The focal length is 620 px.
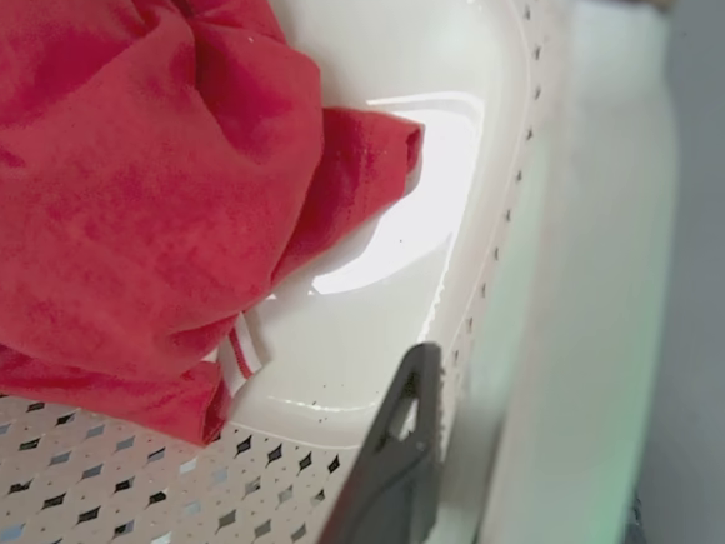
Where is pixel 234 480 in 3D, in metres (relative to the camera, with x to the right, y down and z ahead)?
(-0.051, 0.083, 0.249)

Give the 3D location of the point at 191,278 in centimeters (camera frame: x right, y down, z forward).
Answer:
(-5.2, 0.2, 20.4)

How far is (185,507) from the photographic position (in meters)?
0.239

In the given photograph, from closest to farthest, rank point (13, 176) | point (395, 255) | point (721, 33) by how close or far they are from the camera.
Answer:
point (13, 176), point (395, 255), point (721, 33)

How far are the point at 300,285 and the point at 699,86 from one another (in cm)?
32.0

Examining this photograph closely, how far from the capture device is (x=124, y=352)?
0.207 meters

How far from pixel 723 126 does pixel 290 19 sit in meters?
0.318

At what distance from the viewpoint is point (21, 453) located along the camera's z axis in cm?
25.3

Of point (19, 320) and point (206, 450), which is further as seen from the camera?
point (206, 450)

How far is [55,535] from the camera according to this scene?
0.739 ft

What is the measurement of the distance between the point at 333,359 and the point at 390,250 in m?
0.054

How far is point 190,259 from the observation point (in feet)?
0.664

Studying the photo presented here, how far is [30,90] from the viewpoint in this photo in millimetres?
186

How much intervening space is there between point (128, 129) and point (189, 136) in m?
0.016

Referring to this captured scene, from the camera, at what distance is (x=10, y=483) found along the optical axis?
0.243m

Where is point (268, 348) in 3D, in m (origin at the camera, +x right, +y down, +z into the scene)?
(-0.040, 0.033, 0.273)

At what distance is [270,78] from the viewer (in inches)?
8.36

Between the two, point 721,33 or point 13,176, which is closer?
point 13,176

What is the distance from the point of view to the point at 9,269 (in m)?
0.190

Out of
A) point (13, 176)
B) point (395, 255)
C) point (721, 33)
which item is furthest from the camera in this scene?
point (721, 33)

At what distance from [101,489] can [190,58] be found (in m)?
0.160

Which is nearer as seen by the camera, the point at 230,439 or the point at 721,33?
the point at 230,439

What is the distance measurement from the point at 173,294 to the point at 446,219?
103 millimetres
